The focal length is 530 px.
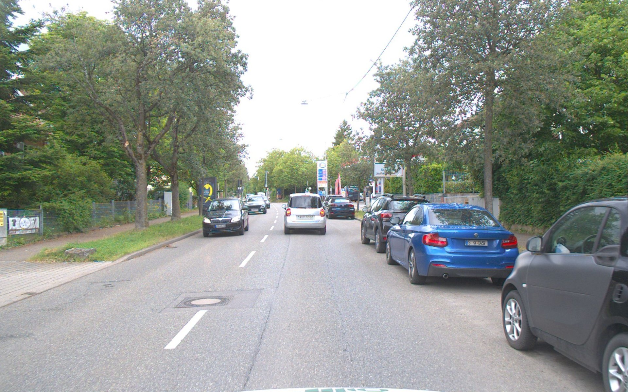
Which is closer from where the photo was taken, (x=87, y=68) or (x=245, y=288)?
(x=245, y=288)

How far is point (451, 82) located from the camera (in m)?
14.1

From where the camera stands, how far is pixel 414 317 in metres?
6.75

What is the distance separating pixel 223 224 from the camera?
21.2m

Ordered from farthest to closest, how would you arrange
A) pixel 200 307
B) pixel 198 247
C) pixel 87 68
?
pixel 87 68
pixel 198 247
pixel 200 307

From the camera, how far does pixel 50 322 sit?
22.8 feet

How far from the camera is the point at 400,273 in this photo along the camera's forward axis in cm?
1062

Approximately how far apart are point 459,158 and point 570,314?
9729 millimetres

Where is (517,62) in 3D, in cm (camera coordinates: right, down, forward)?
(508, -319, 1352)

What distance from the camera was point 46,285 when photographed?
33.0 feet

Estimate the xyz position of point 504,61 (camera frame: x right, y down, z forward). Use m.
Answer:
(4.47, -3.01, 12.72)

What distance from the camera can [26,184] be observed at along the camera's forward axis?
61.5 feet

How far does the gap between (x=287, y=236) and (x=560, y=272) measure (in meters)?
15.0

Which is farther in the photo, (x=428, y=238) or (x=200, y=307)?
(x=428, y=238)

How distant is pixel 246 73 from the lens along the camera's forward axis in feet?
71.2

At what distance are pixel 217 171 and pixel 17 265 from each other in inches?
833

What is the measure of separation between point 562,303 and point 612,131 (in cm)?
1350

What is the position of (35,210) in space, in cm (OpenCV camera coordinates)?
(-1013, 62, 1884)

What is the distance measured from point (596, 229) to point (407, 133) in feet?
58.0

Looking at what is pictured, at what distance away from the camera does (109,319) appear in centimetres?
699

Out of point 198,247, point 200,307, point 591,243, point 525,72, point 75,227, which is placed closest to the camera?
point 591,243

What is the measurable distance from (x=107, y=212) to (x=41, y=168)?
5470 mm

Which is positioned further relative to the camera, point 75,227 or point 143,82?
point 143,82
